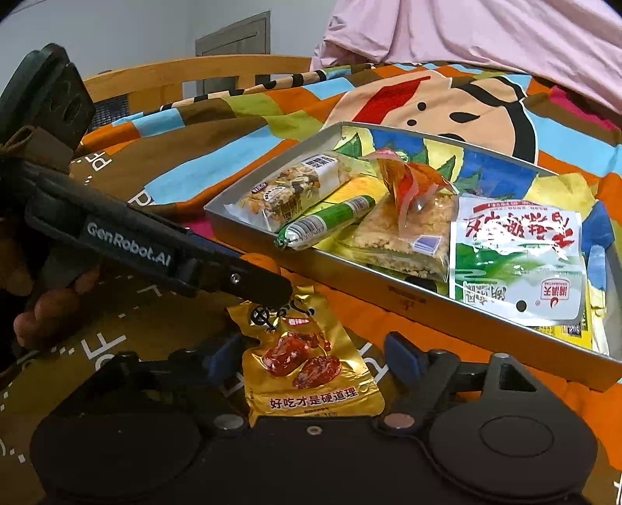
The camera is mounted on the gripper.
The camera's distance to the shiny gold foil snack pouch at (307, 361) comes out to 0.140 m.
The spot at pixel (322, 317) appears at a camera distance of 0.167 m.
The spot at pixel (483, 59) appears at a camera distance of 0.397 m.
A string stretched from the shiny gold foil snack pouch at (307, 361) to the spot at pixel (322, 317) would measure 0.034 m.
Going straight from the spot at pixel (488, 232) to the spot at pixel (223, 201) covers 0.217 m.
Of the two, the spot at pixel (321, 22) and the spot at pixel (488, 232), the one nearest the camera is the spot at pixel (488, 232).
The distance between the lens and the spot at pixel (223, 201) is 0.252 m.
